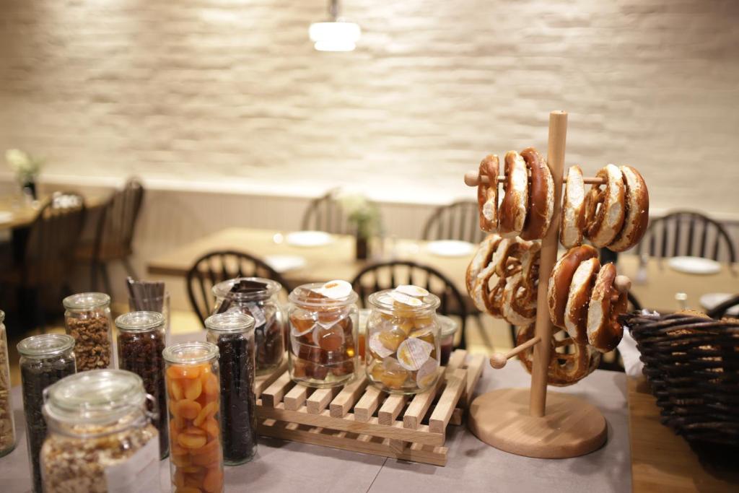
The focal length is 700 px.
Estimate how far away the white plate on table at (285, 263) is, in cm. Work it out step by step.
Edge pixels: (265, 262), (306, 262)
Physical size ≈ 18.3 cm
Apparent size = 306 - 265 = 41 px
Depth = focal length × physical size / apparent size = 700 × 18.3 / 41 = 312.4 cm
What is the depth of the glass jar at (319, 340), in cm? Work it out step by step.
Edge pixels: (322, 282), (324, 387)
Physical size ≈ 19.6 cm
Apparent size = √((324 - 322)² + (387 - 282)²) = 105 px
Depth = focal length × physical size / apparent size = 700 × 19.6 / 105 = 130.7 cm
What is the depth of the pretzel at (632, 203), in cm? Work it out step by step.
Edge pixels: (632, 167), (619, 252)
Physical size ≈ 14.6 cm
Apparent size = √((632 - 619)² + (252 - 167)²) = 86 px
Depth = focal length × physical size / apparent size = 700 × 14.6 / 86 = 118.8 cm
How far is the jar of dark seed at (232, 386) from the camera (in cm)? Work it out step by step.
Edge pixels: (229, 312), (234, 465)
Physical size ≈ 25.2 cm
Apparent size = √((234 - 229)² + (465 - 312)²) = 153 px
Depth = focal length × physical size / apparent size = 700 × 25.2 / 153 = 115.3 cm
